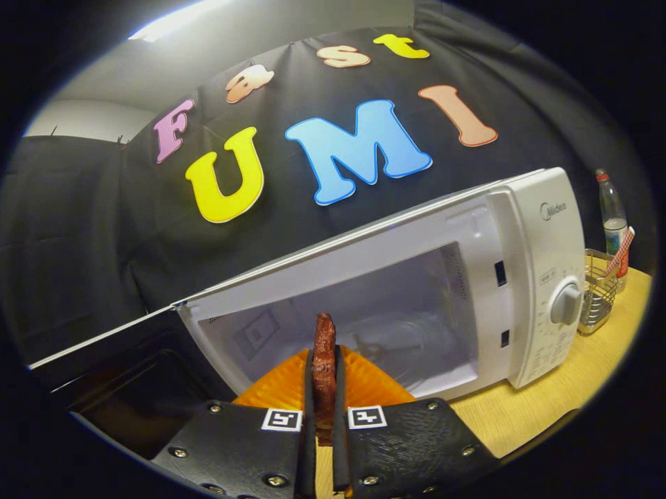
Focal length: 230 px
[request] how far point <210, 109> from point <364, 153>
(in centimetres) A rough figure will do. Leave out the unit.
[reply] 69
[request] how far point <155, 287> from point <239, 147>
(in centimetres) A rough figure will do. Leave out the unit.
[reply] 66
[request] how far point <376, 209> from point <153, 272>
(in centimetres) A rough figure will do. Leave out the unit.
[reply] 82
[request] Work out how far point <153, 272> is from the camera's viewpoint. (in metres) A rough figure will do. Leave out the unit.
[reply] 0.66
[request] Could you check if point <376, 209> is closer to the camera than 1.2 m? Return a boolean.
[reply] true
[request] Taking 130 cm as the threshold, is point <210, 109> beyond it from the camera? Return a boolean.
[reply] false
